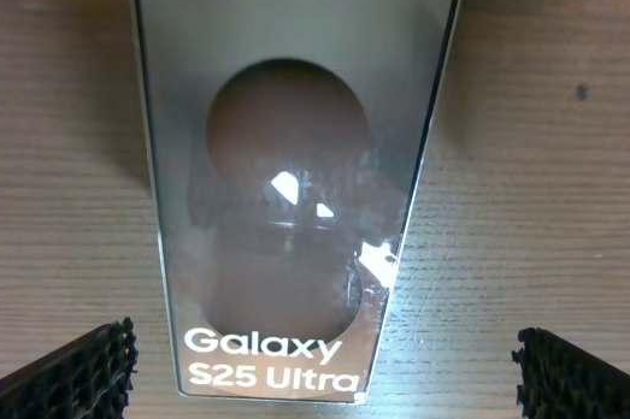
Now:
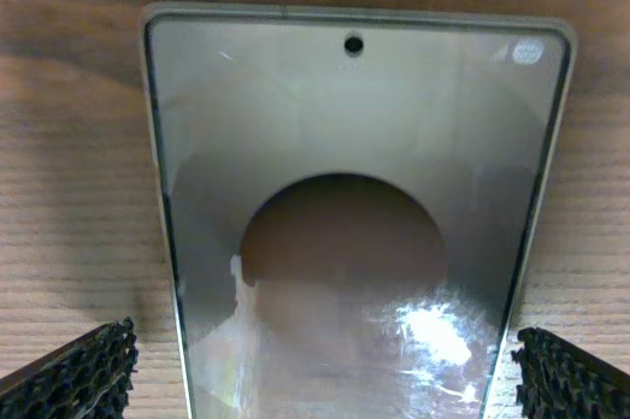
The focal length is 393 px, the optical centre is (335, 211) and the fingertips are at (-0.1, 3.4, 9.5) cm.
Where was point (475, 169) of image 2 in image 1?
[389, 60]
